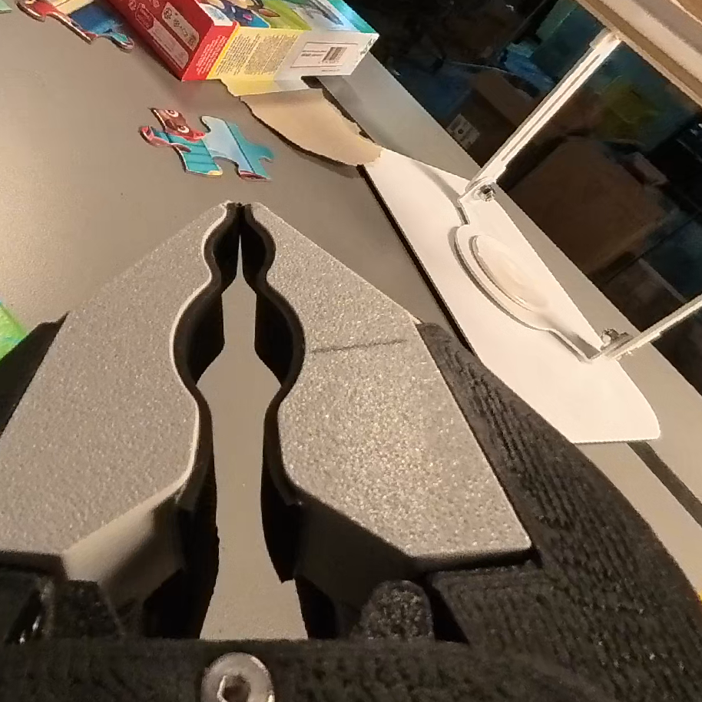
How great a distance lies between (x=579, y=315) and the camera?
46.2 cm

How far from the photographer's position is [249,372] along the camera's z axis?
22.6 cm

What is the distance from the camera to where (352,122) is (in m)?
0.428

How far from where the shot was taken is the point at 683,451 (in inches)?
17.47

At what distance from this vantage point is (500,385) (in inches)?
3.63
